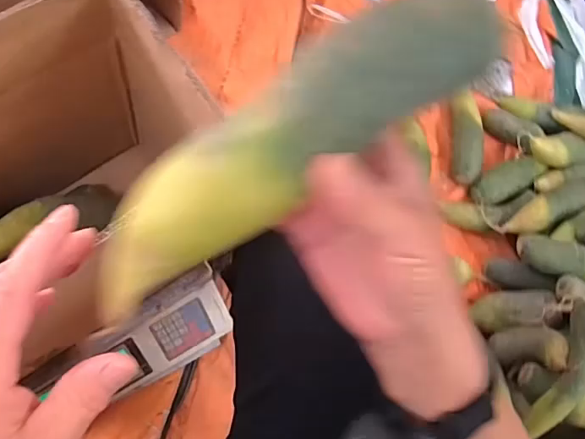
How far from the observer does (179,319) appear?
27.08 inches

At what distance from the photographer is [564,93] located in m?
1.08

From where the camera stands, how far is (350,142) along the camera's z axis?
0.704 ft

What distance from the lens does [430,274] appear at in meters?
0.24

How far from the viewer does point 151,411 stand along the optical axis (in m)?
0.69

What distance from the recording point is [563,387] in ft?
2.19

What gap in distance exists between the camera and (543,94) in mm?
1068
